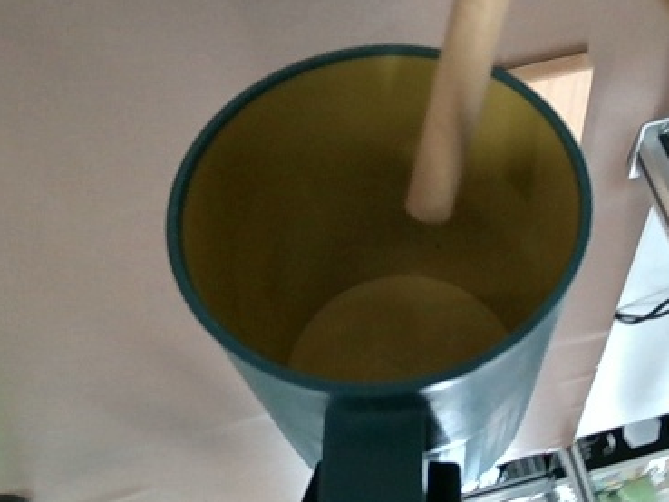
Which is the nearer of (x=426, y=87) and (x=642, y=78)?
(x=426, y=87)

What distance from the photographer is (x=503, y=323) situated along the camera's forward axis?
0.619 ft

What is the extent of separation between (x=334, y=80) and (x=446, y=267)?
66 mm

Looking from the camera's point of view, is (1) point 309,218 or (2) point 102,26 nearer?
(1) point 309,218

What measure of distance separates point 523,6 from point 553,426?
1206mm

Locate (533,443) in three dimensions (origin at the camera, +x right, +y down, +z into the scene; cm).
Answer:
(45.8, 44.2, 156.2)

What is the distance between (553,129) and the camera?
13.5cm

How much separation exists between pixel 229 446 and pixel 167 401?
0.833 ft

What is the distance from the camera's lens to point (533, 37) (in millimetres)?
461

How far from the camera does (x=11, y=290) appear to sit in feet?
2.059

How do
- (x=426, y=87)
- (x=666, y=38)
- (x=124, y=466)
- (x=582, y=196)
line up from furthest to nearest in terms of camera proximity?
(x=124, y=466) > (x=666, y=38) > (x=426, y=87) > (x=582, y=196)

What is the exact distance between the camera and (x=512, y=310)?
18.2 cm

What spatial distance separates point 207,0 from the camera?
402 millimetres

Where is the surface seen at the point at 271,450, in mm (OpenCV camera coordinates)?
(-102, 332, 1185)

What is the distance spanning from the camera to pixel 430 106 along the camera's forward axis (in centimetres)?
14.3

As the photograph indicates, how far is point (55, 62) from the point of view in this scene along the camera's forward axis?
0.424 metres

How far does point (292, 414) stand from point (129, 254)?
0.500 meters

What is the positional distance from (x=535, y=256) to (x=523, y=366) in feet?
0.133

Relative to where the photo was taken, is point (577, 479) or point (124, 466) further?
point (577, 479)

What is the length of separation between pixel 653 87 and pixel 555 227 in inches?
17.74

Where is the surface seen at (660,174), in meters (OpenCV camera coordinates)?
(0.271, -0.064, 0.555)

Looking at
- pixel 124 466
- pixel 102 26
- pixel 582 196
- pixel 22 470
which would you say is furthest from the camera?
pixel 124 466

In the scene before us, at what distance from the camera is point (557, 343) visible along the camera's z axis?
3.276ft
